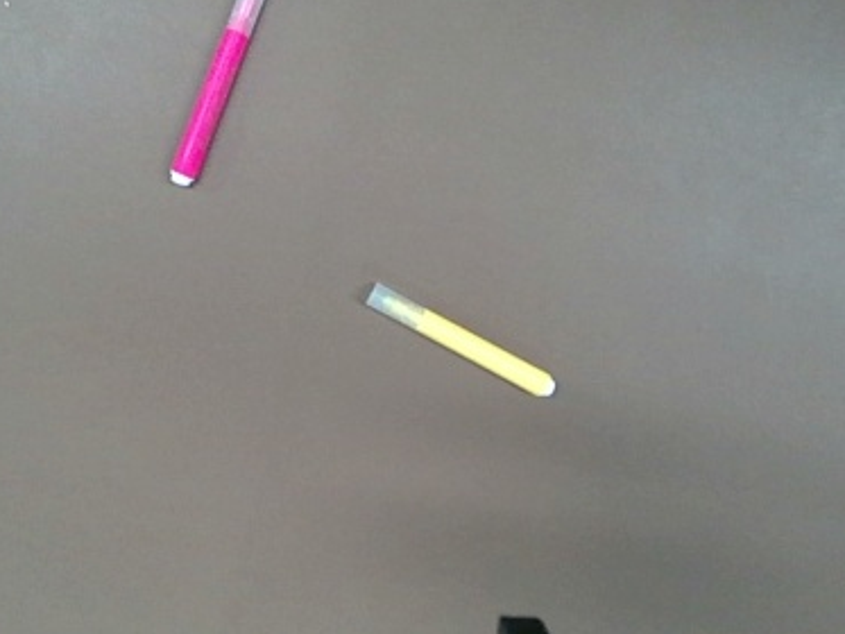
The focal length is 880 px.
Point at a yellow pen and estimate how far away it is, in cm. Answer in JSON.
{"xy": [383, 302], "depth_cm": 56.1}
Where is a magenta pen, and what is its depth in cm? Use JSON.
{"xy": [234, 44], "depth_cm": 53.4}
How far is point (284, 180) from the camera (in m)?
0.552
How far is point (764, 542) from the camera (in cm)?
58.7
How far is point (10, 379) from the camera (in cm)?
57.4
